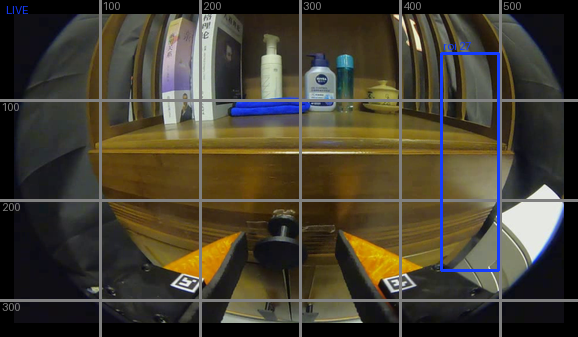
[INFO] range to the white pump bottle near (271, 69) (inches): 12.9
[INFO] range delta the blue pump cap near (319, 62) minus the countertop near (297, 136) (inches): 6.7
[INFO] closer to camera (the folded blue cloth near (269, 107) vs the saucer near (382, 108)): folded blue cloth
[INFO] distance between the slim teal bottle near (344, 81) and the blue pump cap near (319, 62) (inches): 2.7
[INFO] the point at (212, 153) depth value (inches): 5.4
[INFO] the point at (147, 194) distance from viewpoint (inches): 6.5
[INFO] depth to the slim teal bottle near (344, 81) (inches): 13.1
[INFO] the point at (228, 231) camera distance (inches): 6.6
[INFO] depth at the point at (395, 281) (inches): 2.5
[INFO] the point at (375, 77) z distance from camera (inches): 15.7
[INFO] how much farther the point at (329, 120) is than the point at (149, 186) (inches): 2.8
